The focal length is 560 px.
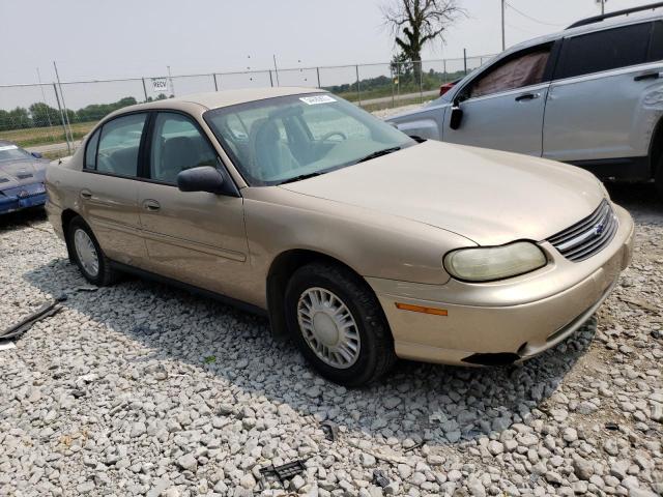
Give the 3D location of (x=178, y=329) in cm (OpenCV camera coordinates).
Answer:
(-112, 60, 409)

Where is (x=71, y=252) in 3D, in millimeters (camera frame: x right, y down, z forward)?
(-2502, 35, 5383)

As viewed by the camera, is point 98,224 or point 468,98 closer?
point 98,224

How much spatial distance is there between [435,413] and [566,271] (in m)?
0.94

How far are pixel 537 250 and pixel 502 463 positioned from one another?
0.96 m

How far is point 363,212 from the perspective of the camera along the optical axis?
9.19ft

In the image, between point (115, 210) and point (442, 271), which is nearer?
point (442, 271)

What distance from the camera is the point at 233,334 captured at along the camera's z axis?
3.90 m

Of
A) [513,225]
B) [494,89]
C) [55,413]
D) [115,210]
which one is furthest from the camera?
[494,89]

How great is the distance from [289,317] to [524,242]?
4.49ft

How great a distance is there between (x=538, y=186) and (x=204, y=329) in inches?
96.4

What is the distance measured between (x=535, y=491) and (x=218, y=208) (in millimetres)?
2255

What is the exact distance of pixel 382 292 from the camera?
2674 mm

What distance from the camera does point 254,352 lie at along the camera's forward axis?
11.9 feet

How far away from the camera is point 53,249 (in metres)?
6.80

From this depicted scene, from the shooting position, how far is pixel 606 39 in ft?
17.4

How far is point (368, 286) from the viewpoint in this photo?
278 centimetres

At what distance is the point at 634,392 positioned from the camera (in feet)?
9.07

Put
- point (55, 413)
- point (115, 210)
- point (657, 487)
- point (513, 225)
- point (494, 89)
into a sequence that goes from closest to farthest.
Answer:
point (657, 487) → point (513, 225) → point (55, 413) → point (115, 210) → point (494, 89)

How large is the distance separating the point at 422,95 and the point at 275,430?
92.0 ft

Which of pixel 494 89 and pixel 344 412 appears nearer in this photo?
pixel 344 412

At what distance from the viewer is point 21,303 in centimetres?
505

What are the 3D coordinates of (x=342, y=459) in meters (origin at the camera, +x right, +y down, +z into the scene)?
(0.05, 0.97, 2.58)
